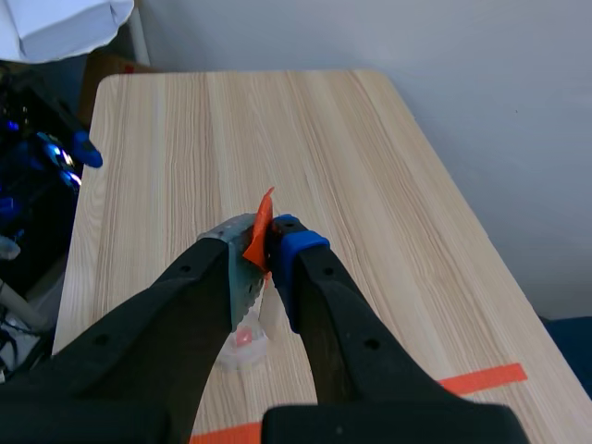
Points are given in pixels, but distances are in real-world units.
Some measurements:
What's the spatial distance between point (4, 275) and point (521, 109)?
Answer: 141.5 cm.
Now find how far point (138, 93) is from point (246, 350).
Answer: 53.2 cm.
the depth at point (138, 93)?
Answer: 68.0 cm.
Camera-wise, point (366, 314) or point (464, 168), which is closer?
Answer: Point (366, 314).
